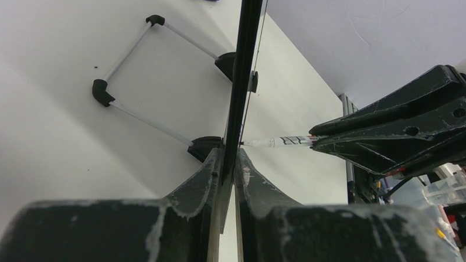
Tell me the sideways distance I'd have to cover to line up with the marker seen at column 304, row 141.
Answer:
0.07 m right
how much further forward from the fingertips to the marker seen at column 304, row 141
Answer:
0.06 m
